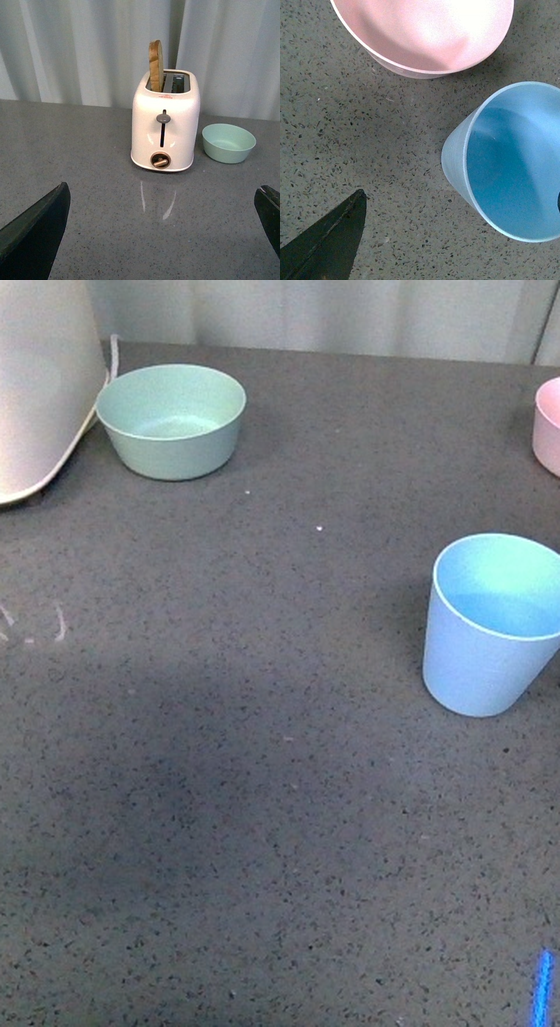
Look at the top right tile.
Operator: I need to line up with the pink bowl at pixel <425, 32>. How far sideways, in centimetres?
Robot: 2 cm left
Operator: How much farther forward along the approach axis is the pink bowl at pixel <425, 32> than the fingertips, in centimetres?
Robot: 13 cm
